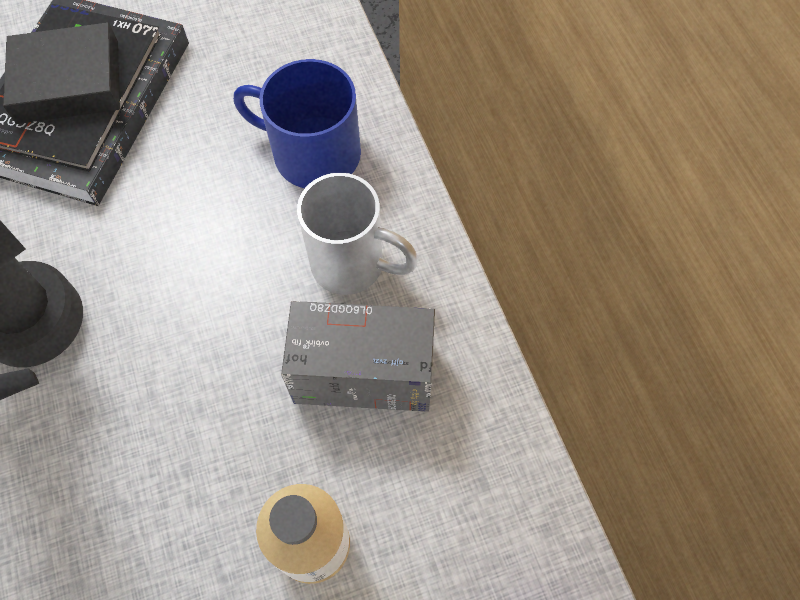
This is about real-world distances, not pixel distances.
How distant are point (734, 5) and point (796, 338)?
0.221 metres

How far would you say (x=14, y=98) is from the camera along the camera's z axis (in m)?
0.733

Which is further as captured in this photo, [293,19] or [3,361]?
[293,19]

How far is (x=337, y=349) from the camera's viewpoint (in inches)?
24.28

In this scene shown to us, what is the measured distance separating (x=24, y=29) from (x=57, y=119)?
0.559ft

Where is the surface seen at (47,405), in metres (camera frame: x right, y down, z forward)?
(-0.300, 0.090, 0.678)

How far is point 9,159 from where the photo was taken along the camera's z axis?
75.1 cm

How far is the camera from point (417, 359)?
0.613 meters

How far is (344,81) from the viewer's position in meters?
0.725

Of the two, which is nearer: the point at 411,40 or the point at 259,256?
the point at 259,256

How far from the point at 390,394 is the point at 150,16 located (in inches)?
19.01

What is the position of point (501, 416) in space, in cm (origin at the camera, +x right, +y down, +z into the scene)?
(8.5, 9.8, 67.1)

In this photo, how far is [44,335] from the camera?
66.7cm

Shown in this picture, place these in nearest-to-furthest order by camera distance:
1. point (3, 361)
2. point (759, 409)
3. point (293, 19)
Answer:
point (759, 409) → point (3, 361) → point (293, 19)

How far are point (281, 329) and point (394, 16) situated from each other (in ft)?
4.043

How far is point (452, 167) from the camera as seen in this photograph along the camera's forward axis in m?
1.261

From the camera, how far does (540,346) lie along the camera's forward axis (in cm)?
111.7

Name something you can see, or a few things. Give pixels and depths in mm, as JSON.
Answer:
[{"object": "bottle", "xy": [303, 533], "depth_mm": 515}, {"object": "box", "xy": [359, 355], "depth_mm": 615}]
